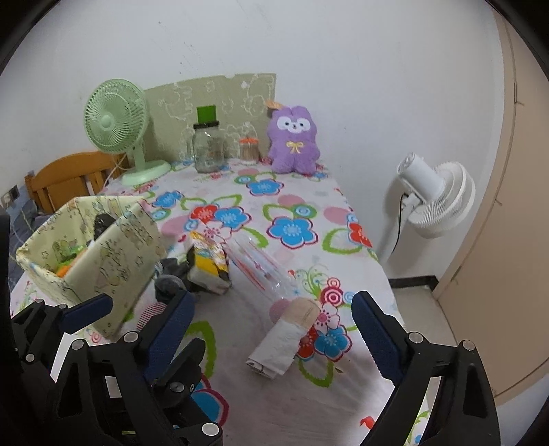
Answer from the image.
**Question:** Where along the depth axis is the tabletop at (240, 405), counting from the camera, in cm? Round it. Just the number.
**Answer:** 14

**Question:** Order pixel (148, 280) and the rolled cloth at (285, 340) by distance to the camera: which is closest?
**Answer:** rolled cloth at (285, 340)

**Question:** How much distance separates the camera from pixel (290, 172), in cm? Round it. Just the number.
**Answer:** 54

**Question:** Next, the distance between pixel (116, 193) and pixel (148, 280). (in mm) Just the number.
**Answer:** 416

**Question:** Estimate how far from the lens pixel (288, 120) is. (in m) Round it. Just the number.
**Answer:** 0.52

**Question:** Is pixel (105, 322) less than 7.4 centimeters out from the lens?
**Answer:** No.

